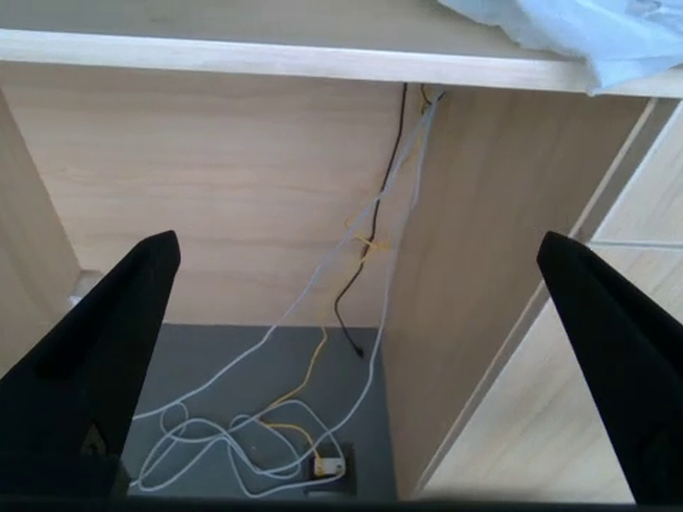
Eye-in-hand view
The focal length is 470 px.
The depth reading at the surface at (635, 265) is 0.412 metres.
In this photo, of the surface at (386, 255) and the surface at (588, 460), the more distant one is the surface at (386, 255).
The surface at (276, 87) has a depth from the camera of 0.814 metres.
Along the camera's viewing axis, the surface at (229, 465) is 1.040 metres out.
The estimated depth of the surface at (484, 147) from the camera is 0.623 metres.
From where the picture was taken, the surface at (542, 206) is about 0.477 metres away.
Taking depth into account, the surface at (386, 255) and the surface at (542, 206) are 0.625 metres apart.
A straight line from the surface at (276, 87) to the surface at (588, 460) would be 0.783 metres long.
